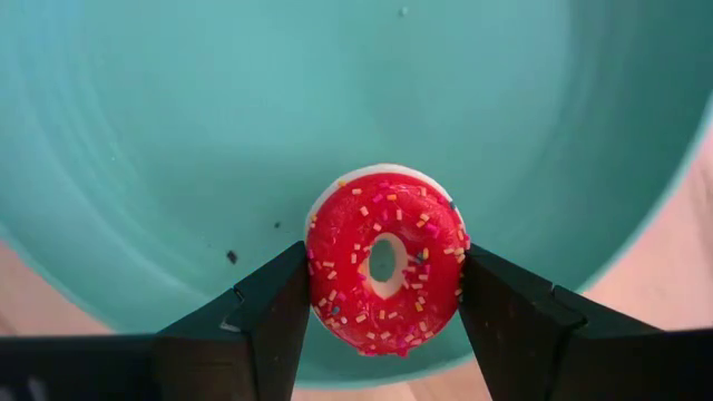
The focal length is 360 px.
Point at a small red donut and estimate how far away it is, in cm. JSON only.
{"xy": [387, 204], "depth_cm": 8.9}
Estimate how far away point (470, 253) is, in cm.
9.5
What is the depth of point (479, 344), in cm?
8.9
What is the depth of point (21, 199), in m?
0.098
